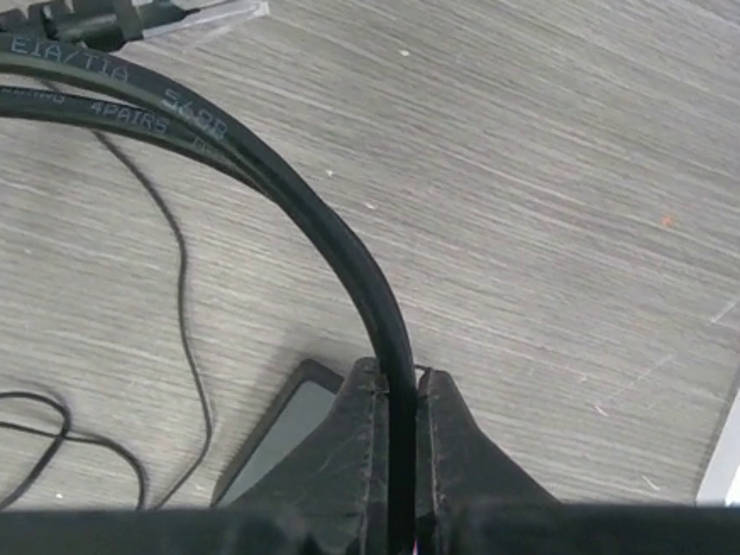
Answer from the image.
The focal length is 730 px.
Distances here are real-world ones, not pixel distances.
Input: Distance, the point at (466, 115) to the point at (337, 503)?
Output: 254 mm
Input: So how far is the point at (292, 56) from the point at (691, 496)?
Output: 280 mm
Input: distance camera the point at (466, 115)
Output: 310 mm
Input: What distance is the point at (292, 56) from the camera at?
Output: 298 mm
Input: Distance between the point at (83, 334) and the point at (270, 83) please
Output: 126 mm
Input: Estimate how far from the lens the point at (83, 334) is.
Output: 304 mm
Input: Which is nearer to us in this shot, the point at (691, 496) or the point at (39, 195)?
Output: the point at (39, 195)
